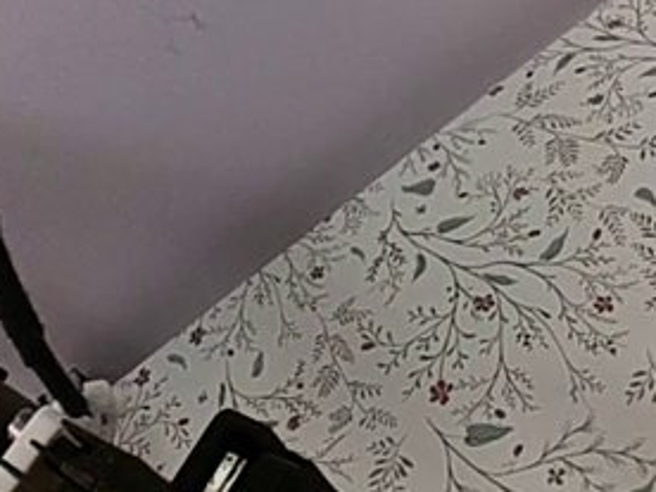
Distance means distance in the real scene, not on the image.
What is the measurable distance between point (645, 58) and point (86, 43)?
47.8 cm

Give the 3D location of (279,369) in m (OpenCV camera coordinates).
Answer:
(-0.039, 0.098, 0.640)

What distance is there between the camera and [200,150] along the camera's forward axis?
2.332 ft

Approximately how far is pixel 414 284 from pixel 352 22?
0.814 feet

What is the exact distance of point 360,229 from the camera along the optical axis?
0.702 metres

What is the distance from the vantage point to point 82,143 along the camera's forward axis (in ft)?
2.170

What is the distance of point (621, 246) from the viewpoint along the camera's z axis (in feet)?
1.808

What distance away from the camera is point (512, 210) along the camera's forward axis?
0.626 metres

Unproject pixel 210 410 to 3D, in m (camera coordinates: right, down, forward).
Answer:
(-0.096, 0.133, 0.647)

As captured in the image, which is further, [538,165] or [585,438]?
[538,165]

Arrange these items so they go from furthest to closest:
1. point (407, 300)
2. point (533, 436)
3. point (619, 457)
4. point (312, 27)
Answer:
1. point (312, 27)
2. point (407, 300)
3. point (533, 436)
4. point (619, 457)

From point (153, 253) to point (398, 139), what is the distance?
261 millimetres

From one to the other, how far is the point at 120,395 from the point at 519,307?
14.42 inches

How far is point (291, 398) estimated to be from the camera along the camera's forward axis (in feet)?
2.015

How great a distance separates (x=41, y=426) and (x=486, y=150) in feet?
1.967

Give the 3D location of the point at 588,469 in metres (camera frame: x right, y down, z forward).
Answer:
(0.152, 0.138, 0.460)

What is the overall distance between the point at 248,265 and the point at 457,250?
0.241 meters

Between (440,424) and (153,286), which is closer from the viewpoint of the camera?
(440,424)

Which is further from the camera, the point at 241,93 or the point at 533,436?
the point at 241,93

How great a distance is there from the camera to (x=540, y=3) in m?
0.785

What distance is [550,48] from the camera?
2.407 ft

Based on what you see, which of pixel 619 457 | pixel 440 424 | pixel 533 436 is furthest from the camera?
pixel 440 424

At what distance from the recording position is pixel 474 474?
1.635 ft
